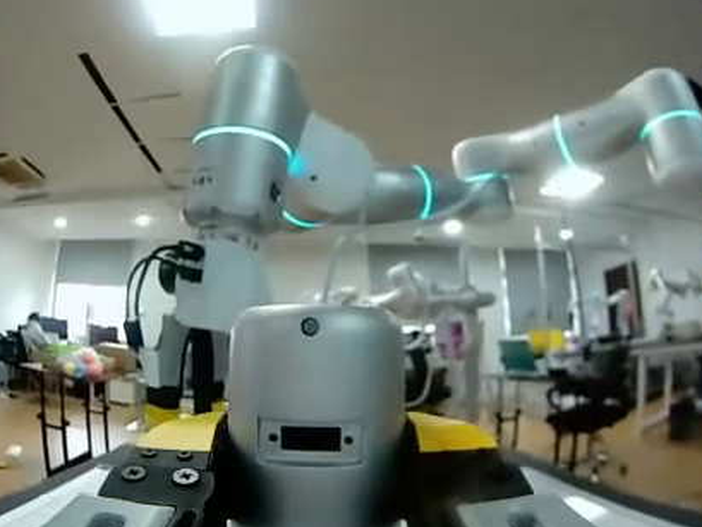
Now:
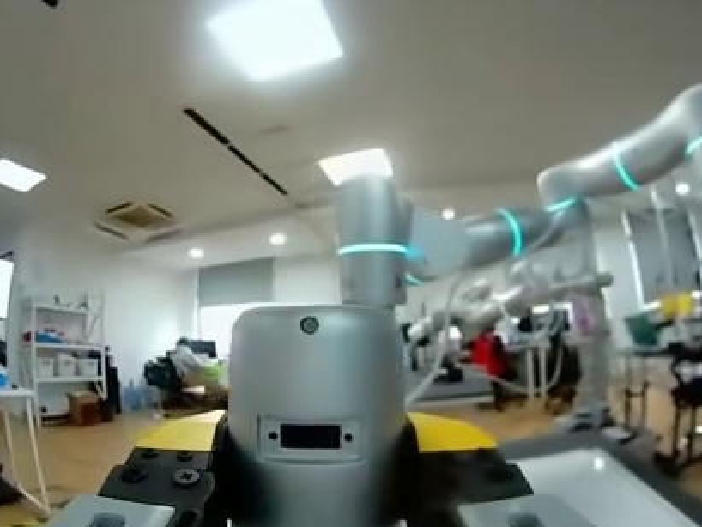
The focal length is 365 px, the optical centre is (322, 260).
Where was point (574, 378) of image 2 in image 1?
[437, 399]
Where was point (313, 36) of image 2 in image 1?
[232, 0]
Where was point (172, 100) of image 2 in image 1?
[72, 41]
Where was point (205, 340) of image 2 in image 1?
[57, 319]
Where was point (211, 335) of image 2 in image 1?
[65, 314]
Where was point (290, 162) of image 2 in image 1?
[172, 136]
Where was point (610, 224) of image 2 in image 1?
[486, 256]
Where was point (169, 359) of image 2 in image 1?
[18, 334]
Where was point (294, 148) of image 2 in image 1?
[179, 121]
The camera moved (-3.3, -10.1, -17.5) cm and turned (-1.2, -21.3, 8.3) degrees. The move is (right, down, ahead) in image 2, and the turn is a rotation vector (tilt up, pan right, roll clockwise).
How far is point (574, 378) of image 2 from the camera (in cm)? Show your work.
Match in image 1: (437, 399)
Lens distortion: too large to triangulate
Depth ≈ 330.8 cm
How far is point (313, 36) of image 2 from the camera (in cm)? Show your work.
Match in image 1: (232, 0)
Lens distortion: too large to triangulate
Depth ≈ 175.5 cm
